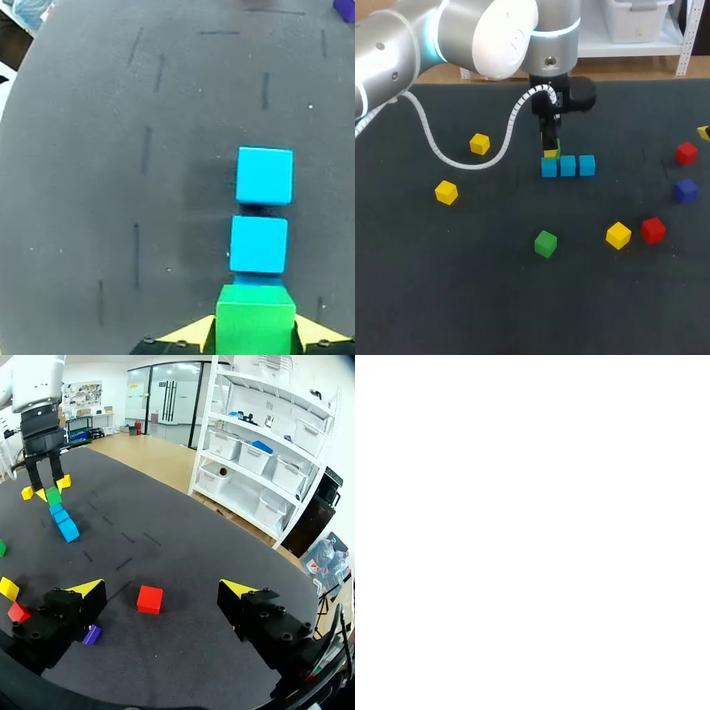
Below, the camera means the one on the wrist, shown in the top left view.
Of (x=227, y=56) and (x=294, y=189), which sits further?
(x=227, y=56)

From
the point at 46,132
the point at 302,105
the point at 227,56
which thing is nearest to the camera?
the point at 302,105

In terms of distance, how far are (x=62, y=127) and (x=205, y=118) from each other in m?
0.133

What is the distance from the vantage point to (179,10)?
21.3 centimetres

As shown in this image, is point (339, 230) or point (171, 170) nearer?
point (339, 230)

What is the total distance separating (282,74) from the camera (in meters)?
0.172

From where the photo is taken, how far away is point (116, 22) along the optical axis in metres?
0.231

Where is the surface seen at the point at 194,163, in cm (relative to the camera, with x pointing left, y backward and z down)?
(-1.1, -17.6, -1.0)

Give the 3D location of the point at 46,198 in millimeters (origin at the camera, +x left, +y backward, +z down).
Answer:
(120, -210, 13)

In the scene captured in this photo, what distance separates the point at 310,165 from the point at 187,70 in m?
0.120

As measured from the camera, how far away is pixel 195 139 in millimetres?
179

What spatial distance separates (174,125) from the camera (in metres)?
0.186

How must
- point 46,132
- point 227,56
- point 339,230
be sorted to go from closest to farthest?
point 339,230, point 227,56, point 46,132

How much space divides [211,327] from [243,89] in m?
0.158

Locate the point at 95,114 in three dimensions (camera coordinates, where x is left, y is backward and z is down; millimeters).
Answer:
(73, -210, -55)

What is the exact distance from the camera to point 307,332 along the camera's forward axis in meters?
0.068

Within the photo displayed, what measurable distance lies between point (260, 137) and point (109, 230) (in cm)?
12.8

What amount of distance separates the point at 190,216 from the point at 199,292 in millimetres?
52

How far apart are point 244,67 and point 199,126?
60 millimetres

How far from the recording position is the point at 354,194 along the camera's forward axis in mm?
142

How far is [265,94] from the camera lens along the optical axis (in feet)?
0.565

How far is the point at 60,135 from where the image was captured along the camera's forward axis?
0.217m

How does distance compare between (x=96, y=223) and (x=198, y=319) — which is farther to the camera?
(x=96, y=223)
